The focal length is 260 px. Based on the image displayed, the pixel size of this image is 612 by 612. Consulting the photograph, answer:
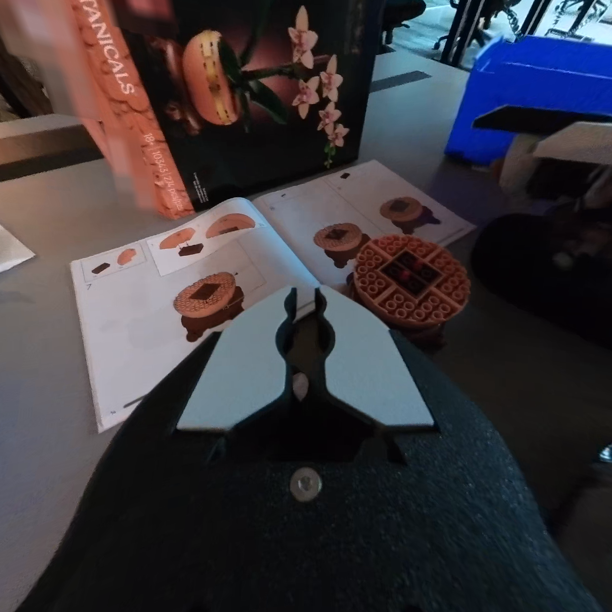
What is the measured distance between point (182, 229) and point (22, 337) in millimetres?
162

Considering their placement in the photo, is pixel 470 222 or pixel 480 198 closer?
pixel 470 222

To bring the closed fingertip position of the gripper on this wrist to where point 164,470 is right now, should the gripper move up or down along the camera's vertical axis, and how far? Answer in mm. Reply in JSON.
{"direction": "down", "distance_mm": 44}

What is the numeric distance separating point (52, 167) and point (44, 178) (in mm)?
29

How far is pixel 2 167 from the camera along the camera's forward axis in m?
0.340

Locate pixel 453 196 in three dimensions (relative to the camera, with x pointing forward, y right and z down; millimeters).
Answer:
(325, 186, -139)

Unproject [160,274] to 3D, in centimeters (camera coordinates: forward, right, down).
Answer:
(24.6, -13.9, -3.0)

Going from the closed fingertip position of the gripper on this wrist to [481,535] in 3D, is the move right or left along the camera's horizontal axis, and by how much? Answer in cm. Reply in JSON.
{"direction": "right", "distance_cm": 2.9}

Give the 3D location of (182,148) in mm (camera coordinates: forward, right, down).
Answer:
(243, -117, -149)

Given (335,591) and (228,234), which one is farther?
(228,234)

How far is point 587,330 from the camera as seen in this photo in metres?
0.211

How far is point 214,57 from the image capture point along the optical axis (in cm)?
20.9

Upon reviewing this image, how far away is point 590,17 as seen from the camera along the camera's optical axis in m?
3.148

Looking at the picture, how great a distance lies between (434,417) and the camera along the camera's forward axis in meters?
0.065

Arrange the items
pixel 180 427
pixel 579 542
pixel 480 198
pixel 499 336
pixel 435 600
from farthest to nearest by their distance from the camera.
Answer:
pixel 480 198 → pixel 499 336 → pixel 579 542 → pixel 180 427 → pixel 435 600

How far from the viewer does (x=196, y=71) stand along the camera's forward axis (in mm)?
210

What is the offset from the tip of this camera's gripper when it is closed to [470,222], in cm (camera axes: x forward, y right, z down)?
(15.3, 19.0, -8.8)

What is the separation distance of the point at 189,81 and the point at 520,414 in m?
0.362

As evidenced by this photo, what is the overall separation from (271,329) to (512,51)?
593 mm

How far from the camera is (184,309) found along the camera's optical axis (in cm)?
22.4

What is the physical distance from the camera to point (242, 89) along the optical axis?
0.235 meters

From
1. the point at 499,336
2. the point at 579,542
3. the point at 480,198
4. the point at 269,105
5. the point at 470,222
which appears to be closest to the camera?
the point at 579,542

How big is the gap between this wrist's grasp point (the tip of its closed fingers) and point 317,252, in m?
0.129

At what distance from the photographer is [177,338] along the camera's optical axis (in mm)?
209

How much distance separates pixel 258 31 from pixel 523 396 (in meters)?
0.354

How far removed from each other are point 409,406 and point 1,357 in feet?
0.957

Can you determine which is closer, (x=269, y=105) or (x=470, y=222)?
(x=269, y=105)
